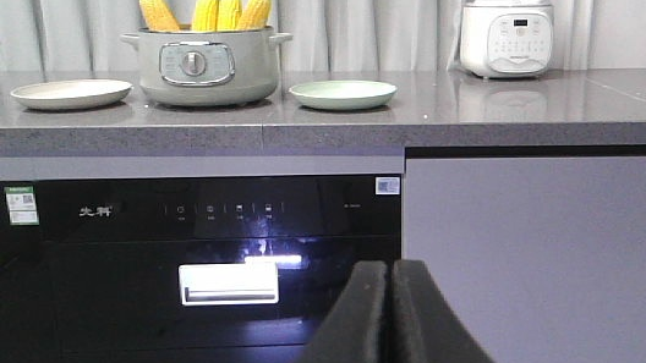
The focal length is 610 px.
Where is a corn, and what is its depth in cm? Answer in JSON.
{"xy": [159, 17], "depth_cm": 110.1}
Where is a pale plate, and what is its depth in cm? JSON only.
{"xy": [355, 97], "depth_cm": 103.8}
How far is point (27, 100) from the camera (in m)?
1.042
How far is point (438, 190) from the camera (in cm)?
100.8
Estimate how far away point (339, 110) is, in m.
1.054
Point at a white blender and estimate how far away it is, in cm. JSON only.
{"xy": [507, 39], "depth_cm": 136.4}
